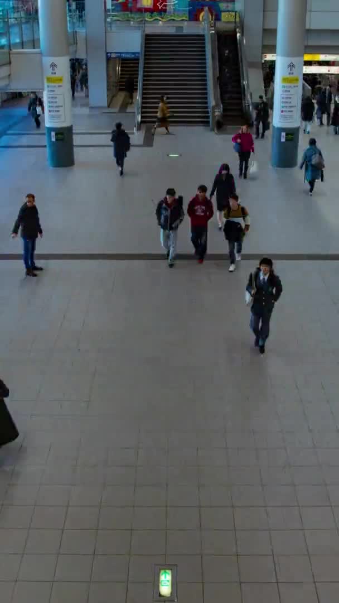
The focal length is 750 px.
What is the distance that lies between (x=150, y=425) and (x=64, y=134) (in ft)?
43.3

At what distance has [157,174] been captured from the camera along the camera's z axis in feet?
62.1

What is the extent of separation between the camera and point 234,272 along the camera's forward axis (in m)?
11.9

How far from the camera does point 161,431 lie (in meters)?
7.43

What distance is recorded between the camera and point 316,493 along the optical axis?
6.46m

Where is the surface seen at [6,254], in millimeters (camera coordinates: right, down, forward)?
(-2767, -793, 12758)

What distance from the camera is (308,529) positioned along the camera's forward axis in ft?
19.7

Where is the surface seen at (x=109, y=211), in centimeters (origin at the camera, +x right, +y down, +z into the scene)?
(-124, -185, 1547)

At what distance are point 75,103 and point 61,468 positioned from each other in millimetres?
30035

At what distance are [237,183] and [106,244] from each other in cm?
560

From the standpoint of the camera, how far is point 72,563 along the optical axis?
18.5 feet

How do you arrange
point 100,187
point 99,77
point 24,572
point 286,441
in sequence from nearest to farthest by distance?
point 24,572 → point 286,441 → point 100,187 → point 99,77

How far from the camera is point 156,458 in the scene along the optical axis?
275 inches

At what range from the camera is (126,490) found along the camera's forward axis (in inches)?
256

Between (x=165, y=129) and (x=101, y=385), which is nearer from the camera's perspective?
(x=101, y=385)

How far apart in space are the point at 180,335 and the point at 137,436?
2.52 meters

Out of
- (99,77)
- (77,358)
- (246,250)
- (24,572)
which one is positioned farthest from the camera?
(99,77)

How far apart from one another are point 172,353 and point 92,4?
2450 centimetres

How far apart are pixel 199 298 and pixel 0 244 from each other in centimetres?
437

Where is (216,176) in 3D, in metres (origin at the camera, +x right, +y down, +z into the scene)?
(0.84, -2.22, 13.34)

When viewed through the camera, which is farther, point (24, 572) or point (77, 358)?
point (77, 358)

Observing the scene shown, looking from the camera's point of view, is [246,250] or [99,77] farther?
[99,77]

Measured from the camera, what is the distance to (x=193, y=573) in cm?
553
